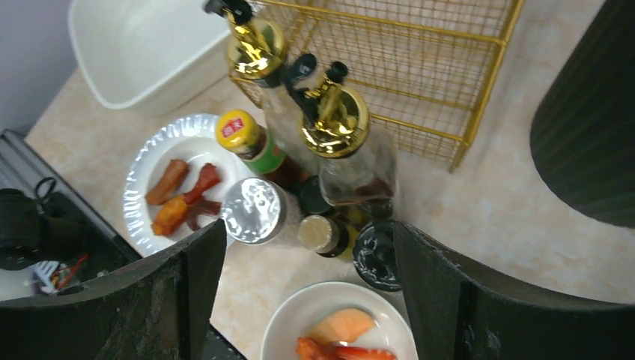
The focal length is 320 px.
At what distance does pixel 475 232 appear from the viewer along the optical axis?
360 millimetres

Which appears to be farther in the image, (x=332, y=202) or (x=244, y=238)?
(x=244, y=238)

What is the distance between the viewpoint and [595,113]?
8.85 inches

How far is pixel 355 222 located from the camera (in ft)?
0.997

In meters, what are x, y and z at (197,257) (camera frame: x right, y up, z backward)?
(-0.041, -0.026, -0.111)

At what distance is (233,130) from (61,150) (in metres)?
0.497

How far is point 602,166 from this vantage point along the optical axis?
0.246 meters

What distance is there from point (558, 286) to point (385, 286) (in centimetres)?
20.0

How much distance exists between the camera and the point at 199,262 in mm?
113

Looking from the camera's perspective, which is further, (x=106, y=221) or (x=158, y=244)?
(x=106, y=221)

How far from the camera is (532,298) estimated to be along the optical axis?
0.064 m

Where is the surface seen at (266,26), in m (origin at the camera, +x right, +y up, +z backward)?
(-0.028, 0.084, -0.174)

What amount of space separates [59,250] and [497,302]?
55.8 cm

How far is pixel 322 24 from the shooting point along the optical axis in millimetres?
476

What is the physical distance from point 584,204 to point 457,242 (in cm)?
12.5

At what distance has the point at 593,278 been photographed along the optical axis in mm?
322

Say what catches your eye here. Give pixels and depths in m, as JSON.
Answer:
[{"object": "gold-capped bottle", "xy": [336, 124], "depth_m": 0.146}]

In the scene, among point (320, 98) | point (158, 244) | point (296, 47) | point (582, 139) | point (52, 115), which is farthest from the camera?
point (52, 115)
